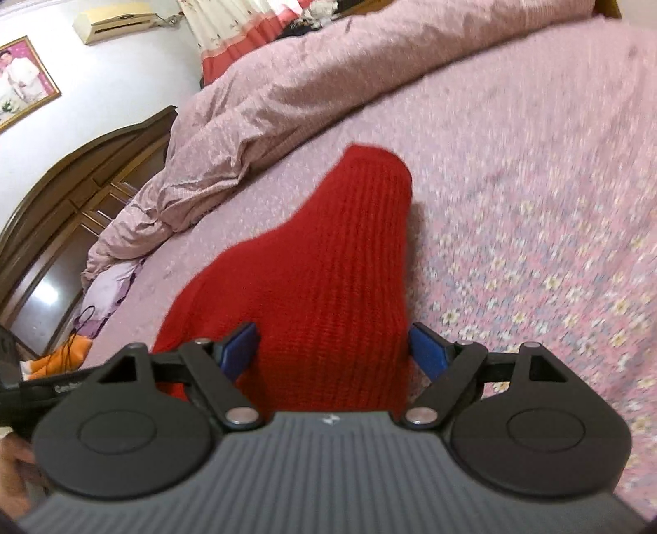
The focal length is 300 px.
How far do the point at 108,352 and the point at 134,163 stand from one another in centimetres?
140.3

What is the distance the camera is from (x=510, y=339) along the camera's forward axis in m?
0.149

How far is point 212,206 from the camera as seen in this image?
75.3 cm

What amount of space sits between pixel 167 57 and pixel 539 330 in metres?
2.995

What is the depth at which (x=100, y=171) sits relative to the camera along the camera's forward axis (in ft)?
4.314

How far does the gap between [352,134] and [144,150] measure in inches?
66.44

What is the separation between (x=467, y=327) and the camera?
172mm

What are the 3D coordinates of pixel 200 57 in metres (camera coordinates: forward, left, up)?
(2.098, 1.155, 1.859)

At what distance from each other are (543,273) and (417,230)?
118 mm

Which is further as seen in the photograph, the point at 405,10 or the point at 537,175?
the point at 405,10

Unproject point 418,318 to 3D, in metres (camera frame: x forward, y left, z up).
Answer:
(0.198, -0.060, -0.034)

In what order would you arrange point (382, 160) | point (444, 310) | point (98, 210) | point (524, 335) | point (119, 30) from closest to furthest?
point (524, 335) < point (444, 310) < point (382, 160) < point (98, 210) < point (119, 30)

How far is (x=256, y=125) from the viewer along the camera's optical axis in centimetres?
63.0

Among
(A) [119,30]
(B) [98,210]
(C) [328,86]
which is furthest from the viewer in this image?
(A) [119,30]

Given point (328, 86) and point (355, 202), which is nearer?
point (355, 202)

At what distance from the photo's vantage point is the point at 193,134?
3.703 feet

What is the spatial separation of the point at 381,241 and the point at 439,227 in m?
0.089

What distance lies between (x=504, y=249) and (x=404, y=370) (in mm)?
123

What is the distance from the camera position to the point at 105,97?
1401mm

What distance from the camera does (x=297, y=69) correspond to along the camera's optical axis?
0.581 meters

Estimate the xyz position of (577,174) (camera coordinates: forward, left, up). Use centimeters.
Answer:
(17.5, -19.8, 7.1)

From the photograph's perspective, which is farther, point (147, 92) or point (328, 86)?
point (147, 92)

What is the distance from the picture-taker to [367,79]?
1.807 feet
